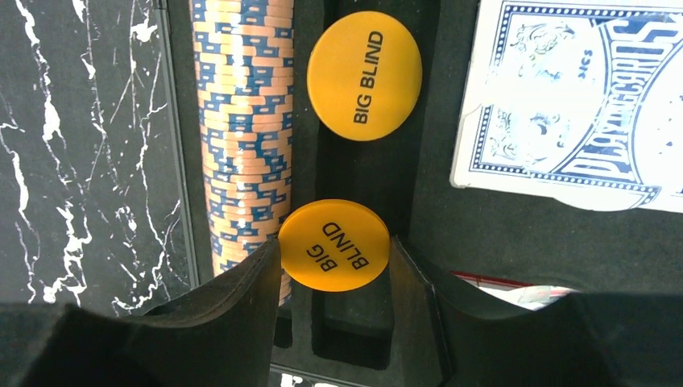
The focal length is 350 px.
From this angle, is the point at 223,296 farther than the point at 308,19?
No

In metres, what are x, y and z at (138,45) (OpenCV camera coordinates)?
(-0.116, -0.086, 0.197)

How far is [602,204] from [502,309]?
76 millimetres

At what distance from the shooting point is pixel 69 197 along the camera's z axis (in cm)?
25.2

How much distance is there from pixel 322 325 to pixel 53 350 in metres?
0.175

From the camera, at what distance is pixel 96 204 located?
24.9 cm

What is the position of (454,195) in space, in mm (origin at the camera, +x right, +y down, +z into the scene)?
(44, -1, 136)

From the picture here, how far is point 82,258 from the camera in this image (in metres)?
0.273

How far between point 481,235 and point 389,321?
0.263ft

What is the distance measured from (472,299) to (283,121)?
93 mm

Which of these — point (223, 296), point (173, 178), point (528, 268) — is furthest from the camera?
point (173, 178)

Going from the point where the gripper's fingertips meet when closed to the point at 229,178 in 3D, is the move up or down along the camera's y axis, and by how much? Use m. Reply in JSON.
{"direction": "up", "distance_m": 0.026}

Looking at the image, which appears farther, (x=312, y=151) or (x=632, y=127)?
(x=312, y=151)

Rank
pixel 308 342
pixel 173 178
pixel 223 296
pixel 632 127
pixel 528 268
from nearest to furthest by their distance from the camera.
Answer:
1. pixel 223 296
2. pixel 632 127
3. pixel 528 268
4. pixel 308 342
5. pixel 173 178

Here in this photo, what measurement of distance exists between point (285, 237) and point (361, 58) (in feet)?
0.250

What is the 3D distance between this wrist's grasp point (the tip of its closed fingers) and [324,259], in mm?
9

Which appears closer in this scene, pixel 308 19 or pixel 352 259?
pixel 308 19

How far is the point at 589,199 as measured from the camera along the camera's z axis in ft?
0.384

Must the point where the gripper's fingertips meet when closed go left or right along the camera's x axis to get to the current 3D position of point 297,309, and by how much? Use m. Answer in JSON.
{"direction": "left", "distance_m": 0.021}

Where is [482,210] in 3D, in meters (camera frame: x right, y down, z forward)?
(0.054, 0.005, 0.136)

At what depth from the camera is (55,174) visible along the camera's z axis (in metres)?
0.247

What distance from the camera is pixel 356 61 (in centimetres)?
13.1

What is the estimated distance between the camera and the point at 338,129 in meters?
0.139

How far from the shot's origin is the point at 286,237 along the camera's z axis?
0.474ft

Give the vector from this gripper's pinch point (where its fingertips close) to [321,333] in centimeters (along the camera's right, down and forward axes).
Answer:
(-0.9, 5.7, 4.5)

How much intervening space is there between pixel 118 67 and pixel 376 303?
8.00 inches

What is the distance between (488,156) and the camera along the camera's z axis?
121 millimetres
